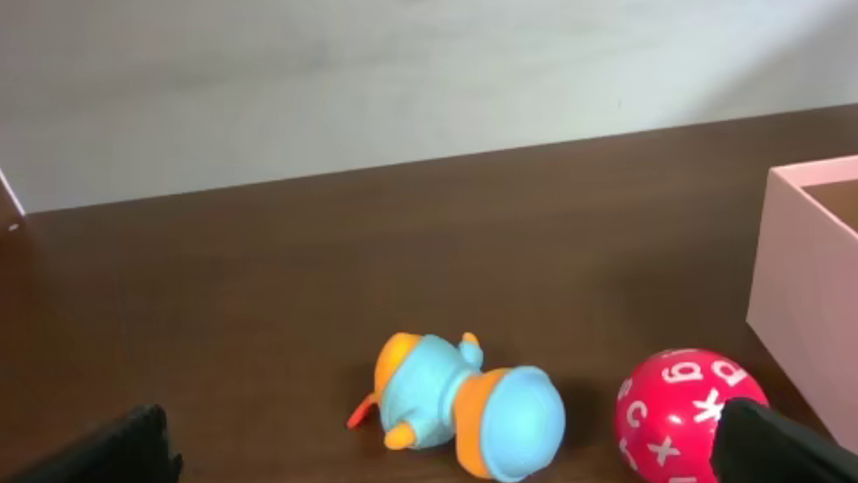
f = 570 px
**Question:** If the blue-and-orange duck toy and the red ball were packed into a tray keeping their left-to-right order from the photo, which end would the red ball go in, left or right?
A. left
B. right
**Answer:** B.

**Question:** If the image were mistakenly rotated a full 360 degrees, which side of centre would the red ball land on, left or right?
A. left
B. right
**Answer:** B.

